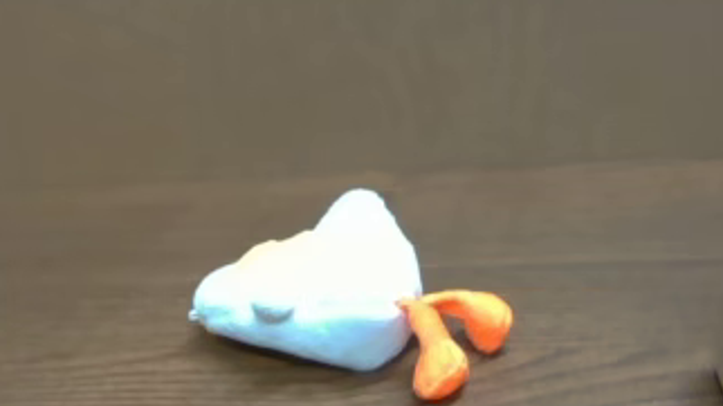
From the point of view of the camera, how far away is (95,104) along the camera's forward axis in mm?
621

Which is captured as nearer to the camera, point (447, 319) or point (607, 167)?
point (447, 319)

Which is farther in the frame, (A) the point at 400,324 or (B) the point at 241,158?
(B) the point at 241,158

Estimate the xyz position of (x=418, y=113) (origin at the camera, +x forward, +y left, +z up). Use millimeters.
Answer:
(600, -46, 71)

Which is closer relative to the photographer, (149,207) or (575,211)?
(575,211)

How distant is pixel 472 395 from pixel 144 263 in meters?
0.264

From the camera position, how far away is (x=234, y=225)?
1.823ft

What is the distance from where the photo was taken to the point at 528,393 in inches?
14.03

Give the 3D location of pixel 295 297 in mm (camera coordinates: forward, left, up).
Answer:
(355, 33, -47)

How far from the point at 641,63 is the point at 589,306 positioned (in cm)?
23.5

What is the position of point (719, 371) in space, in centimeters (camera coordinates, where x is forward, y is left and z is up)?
(35.0, -17.2, -8.1)

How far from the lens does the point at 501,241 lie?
0.499 m

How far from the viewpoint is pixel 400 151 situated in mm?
616

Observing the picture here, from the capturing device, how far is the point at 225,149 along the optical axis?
2.063ft

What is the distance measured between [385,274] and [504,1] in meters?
0.283

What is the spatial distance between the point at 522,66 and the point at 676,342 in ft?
0.872

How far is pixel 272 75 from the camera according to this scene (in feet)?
1.959

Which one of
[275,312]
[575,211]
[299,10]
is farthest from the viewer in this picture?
[299,10]

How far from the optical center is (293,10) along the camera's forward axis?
572mm

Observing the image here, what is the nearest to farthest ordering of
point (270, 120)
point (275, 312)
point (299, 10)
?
point (275, 312)
point (299, 10)
point (270, 120)

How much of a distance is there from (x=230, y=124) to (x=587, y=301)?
334 millimetres

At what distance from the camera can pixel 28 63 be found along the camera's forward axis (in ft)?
2.001
